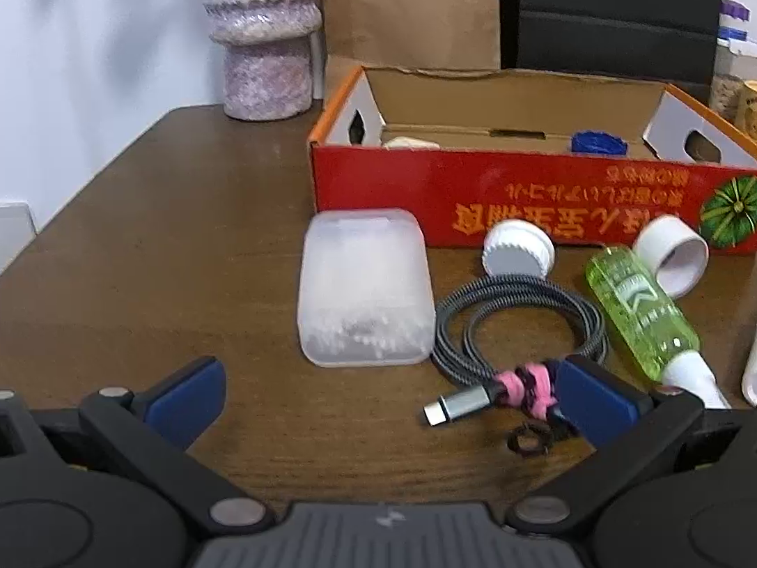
<question>Approaching the white cap located at (516,248) to sweep it over to the green spray bottle located at (646,321): come at it from the right or left, in camera terms?</question>
<answer>left</answer>
<question>If the camera were pointing due north, would the white cap located at (516,248) be west or east of the green spray bottle located at (646,321)?</question>
<answer>west</answer>
